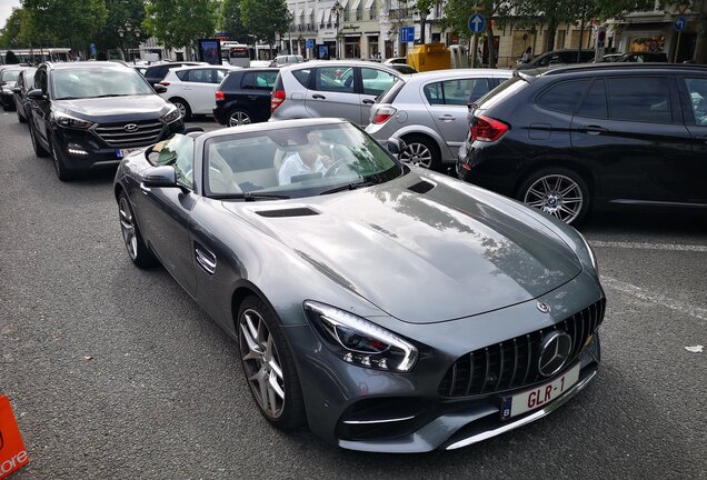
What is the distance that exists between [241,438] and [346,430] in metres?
0.69

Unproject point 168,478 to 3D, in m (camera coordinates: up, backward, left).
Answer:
(-1.07, -2.48, 0.83)

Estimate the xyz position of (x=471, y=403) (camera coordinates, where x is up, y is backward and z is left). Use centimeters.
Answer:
(-69, -232, -50)

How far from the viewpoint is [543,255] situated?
9.37 feet

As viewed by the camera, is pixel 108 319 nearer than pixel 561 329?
No

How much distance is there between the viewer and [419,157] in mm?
8133

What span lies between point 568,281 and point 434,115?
567 centimetres

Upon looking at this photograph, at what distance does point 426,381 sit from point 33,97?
934 centimetres

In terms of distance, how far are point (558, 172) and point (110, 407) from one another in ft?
15.1

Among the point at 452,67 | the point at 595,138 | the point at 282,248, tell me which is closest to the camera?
the point at 282,248

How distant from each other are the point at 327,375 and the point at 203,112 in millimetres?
14640

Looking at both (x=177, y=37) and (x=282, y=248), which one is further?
(x=177, y=37)

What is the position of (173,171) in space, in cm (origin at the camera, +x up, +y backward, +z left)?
(45, -365, 119)

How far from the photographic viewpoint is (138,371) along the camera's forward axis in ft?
11.0

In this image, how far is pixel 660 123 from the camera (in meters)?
5.32

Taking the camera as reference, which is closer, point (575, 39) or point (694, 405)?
point (694, 405)

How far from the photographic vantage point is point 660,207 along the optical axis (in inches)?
211

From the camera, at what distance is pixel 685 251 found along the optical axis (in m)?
5.14

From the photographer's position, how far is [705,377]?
314 cm

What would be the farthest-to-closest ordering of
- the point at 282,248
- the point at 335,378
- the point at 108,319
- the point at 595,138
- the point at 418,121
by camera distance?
the point at 418,121 > the point at 595,138 > the point at 108,319 > the point at 282,248 > the point at 335,378

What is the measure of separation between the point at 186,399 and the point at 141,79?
8175 millimetres

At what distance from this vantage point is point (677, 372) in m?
3.19

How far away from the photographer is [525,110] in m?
5.64
